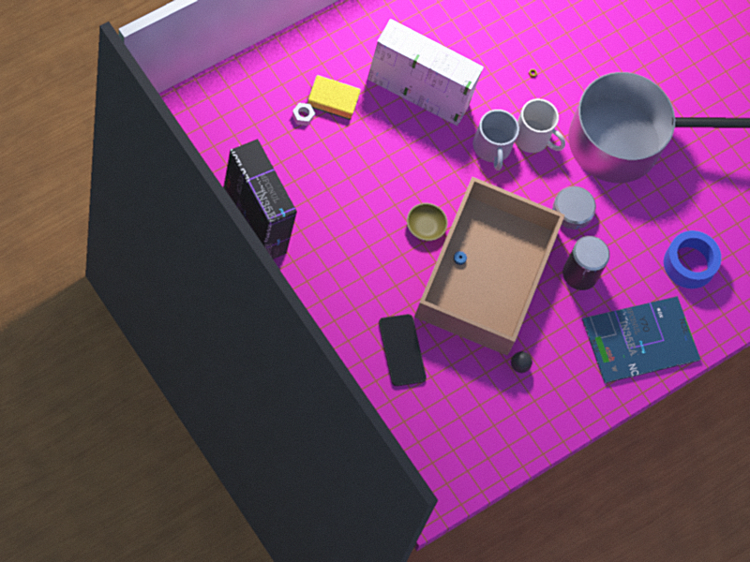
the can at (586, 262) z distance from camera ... 4.60 m
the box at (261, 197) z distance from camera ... 4.46 m
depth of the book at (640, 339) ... 4.66 m
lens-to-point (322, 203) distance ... 4.69 m
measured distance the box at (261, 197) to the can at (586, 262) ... 0.66 m
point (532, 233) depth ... 4.73 m
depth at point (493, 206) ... 4.74 m
